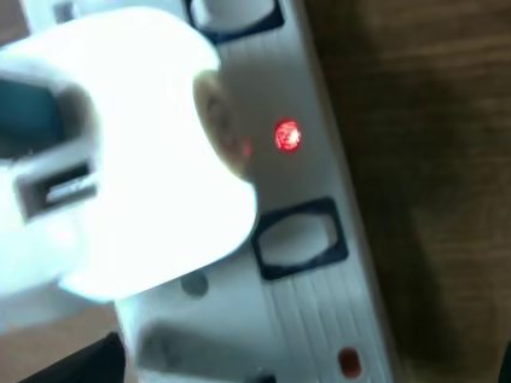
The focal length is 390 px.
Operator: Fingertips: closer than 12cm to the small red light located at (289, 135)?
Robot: yes
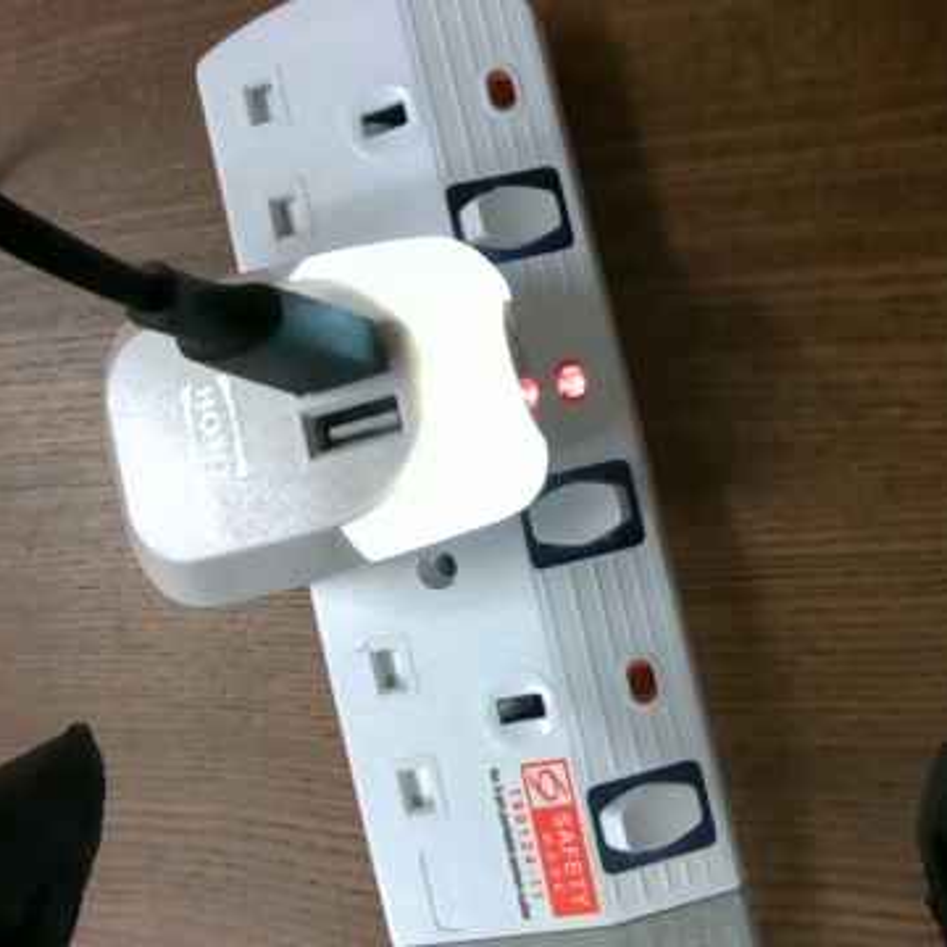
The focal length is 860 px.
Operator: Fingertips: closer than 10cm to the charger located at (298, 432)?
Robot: yes
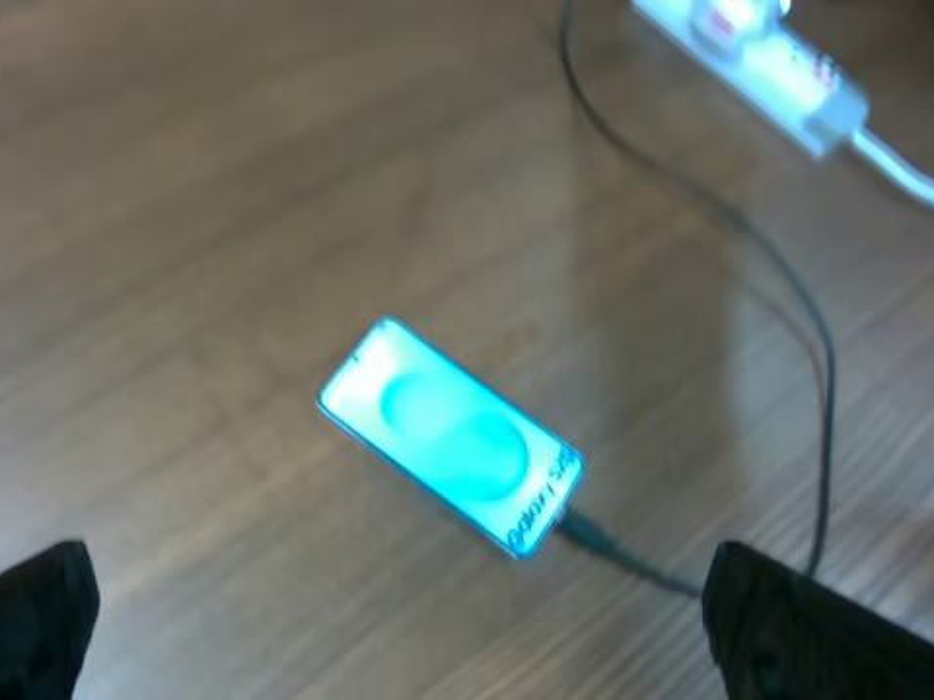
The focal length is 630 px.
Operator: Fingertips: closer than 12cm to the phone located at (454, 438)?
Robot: no
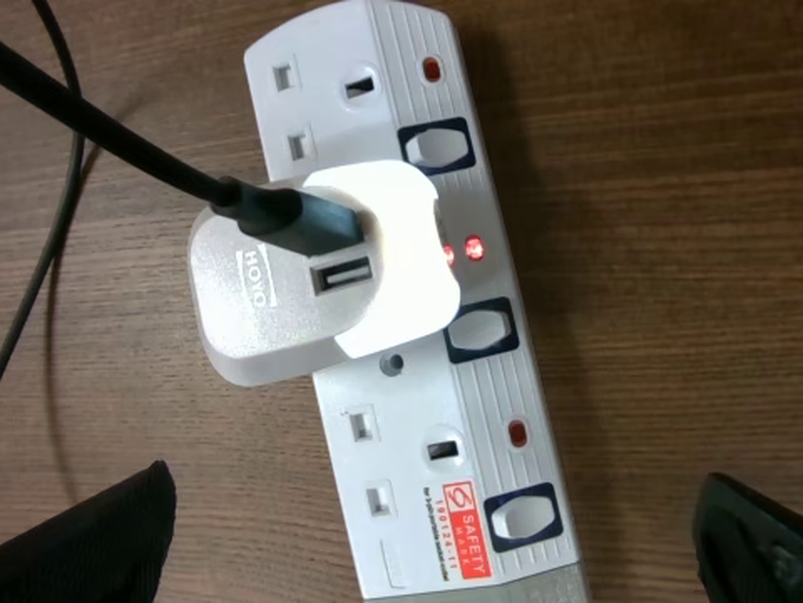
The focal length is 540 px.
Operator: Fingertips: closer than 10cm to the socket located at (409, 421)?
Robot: yes
